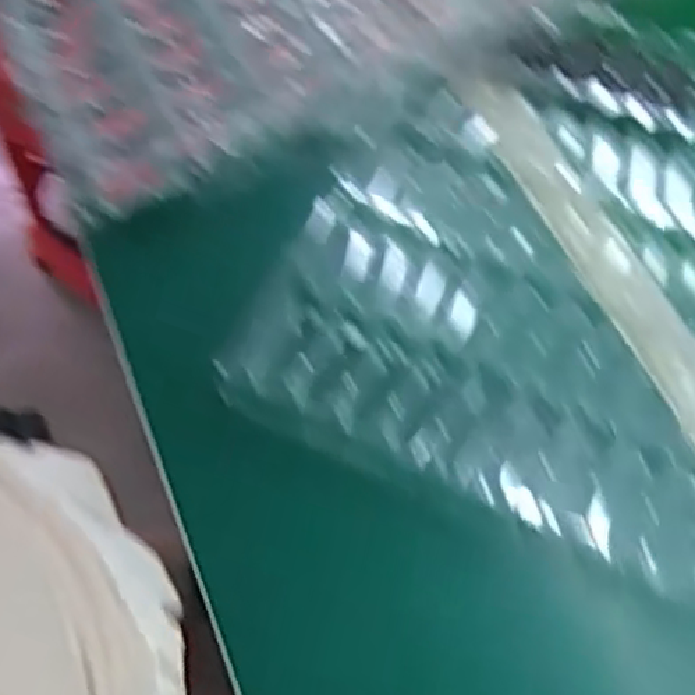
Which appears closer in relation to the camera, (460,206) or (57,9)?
(460,206)

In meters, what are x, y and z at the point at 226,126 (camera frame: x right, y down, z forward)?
(-0.083, -0.152, 0.636)

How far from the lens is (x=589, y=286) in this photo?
24.72 inches

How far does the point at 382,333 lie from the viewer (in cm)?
61.6

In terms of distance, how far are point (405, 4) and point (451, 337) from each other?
0.866 ft

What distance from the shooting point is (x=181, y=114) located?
653 millimetres

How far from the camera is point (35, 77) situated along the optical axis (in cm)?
69.1

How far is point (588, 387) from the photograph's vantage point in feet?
1.901

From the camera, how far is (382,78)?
0.672 meters

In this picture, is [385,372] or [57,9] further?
[57,9]

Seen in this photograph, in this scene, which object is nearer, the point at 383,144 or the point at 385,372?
the point at 385,372

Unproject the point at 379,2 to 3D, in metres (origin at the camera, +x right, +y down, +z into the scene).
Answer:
(0.024, -0.262, 0.697)

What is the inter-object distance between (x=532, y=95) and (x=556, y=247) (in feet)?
0.479

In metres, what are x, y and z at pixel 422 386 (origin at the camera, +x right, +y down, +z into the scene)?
(0.047, 0.024, 0.594)

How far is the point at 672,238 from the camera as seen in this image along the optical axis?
2.093 ft

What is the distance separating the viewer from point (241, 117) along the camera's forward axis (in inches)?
24.79

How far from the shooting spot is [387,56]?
667 millimetres

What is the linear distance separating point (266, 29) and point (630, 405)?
38.4 centimetres

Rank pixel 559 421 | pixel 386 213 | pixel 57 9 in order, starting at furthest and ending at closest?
1. pixel 57 9
2. pixel 386 213
3. pixel 559 421

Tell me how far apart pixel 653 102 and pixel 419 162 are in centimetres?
18.1

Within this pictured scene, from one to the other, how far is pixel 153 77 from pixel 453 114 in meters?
0.222

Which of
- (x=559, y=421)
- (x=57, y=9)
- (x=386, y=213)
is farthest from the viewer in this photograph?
(x=57, y=9)

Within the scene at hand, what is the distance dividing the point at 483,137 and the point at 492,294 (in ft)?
0.417
